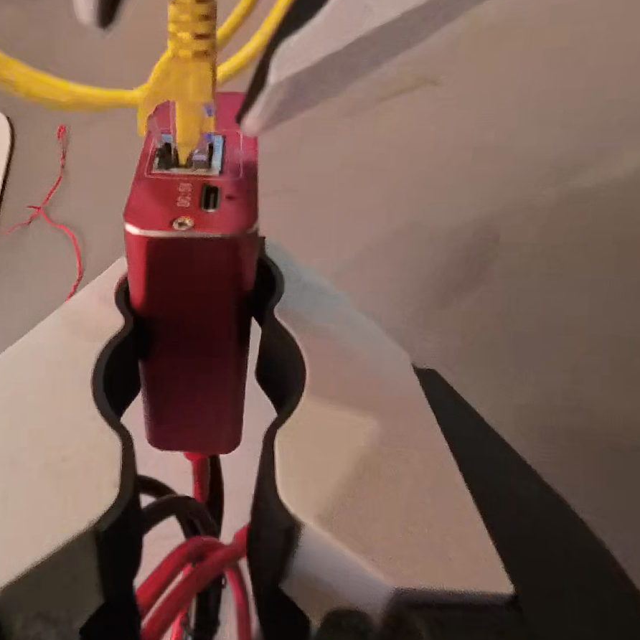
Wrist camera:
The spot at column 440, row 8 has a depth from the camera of 8 cm.
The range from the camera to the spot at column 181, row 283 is 10 cm.
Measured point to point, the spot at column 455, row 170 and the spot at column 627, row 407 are 9 cm apart.
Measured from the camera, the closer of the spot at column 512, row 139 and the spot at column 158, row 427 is the spot at column 158, row 427.
